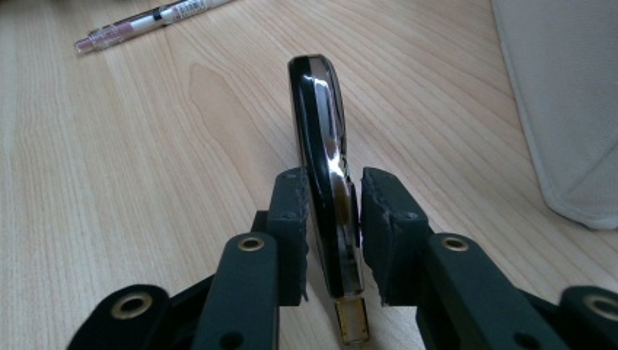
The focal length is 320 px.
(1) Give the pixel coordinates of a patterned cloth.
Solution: Not visible
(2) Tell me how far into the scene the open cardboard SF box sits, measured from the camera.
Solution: Open cardboard SF box not visible
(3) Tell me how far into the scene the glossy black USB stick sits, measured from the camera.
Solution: 88 millimetres
